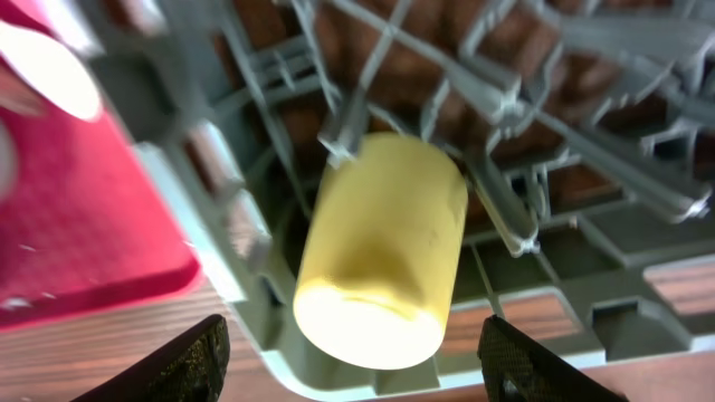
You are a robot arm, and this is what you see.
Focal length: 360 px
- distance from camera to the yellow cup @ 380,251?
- Around 5.4 in
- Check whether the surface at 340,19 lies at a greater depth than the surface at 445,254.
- Yes
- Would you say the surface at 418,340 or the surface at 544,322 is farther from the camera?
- The surface at 544,322
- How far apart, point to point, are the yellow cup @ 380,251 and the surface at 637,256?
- Around 4.8 in
